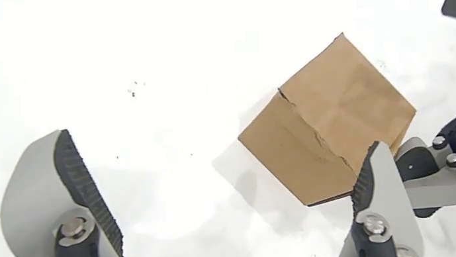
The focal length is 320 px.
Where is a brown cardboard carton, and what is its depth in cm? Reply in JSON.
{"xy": [314, 133], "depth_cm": 20.3}
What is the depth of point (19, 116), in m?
0.21
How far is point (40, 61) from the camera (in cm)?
22.9
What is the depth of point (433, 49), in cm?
40.3
